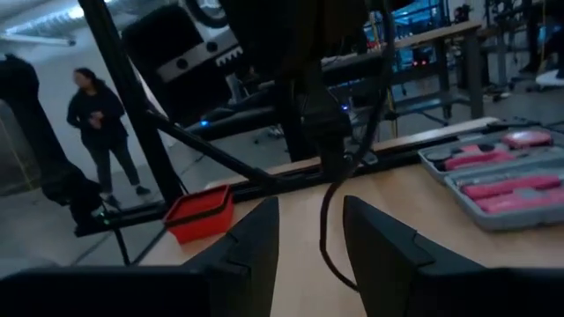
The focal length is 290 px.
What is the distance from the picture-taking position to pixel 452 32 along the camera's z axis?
2115 millimetres

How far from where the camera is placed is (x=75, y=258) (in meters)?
2.293

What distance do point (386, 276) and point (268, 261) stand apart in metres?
0.031

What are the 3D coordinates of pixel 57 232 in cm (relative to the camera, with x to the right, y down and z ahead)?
(-238.9, 75.6, 299.0)

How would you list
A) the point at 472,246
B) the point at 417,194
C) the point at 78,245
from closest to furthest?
the point at 472,246
the point at 417,194
the point at 78,245

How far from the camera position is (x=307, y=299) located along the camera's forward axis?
0.304m

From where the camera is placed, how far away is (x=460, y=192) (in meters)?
0.377

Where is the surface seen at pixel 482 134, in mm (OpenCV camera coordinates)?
(377, -50, 542)

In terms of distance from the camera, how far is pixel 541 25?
9.783 ft

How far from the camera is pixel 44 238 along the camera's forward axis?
9.573ft

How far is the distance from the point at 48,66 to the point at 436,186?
5.330m

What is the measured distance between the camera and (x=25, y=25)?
12.906 ft

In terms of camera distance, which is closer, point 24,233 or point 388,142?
point 388,142

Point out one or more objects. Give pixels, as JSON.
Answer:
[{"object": "hanging strand", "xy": [323, 219]}]

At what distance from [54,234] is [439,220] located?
3.742 metres

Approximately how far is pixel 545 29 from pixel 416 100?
5.404ft

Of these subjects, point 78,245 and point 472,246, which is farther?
point 78,245

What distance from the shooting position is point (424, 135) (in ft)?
2.147
